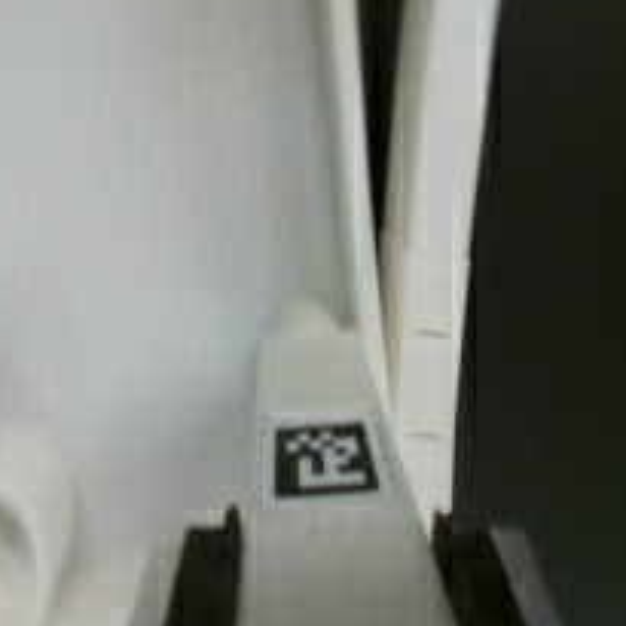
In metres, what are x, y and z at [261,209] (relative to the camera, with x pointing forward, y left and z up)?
(0.173, 0.019, 0.021)

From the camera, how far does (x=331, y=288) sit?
0.180 meters

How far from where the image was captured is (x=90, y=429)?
17.5cm

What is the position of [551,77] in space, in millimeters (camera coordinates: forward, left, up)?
(183, -90, 50)

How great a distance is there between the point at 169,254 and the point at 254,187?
0.109 feet

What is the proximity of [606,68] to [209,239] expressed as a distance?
155 millimetres

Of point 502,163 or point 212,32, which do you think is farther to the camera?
point 502,163

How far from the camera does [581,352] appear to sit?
200mm

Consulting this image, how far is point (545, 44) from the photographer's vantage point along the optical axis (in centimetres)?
18.1

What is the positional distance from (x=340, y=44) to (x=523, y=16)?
69mm

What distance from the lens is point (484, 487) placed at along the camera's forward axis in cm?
20.1

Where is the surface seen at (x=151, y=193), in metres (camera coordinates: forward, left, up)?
(0.168, 0.056, 0.023)

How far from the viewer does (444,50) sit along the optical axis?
5.86 inches

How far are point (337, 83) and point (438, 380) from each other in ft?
0.222

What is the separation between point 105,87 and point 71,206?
2.6cm

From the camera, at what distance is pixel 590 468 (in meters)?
0.207

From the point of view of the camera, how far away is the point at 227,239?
17.3 cm

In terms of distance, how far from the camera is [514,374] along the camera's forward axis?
197mm

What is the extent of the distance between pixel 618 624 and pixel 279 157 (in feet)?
0.634

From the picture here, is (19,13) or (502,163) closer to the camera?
(19,13)
